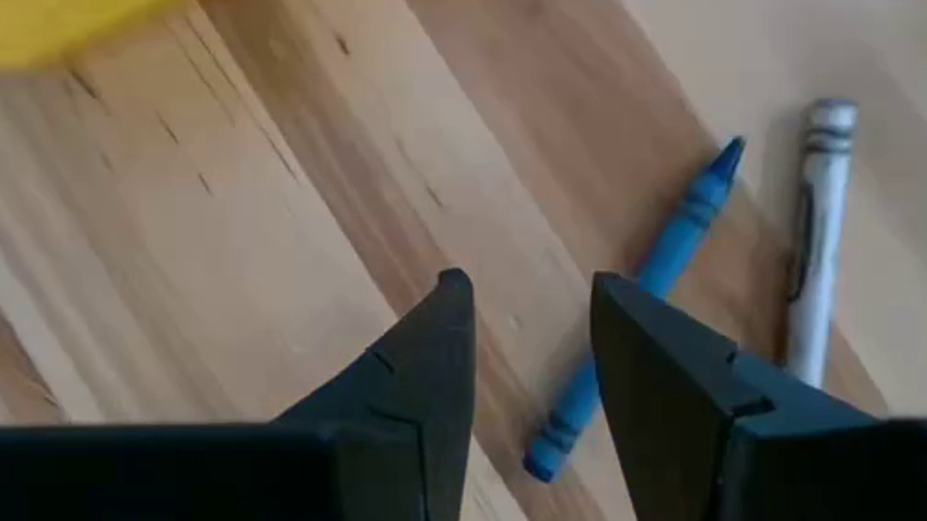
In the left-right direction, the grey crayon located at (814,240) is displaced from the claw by 65 mm right.
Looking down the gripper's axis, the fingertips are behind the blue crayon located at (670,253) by 32 mm.
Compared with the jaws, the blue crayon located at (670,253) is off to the right.
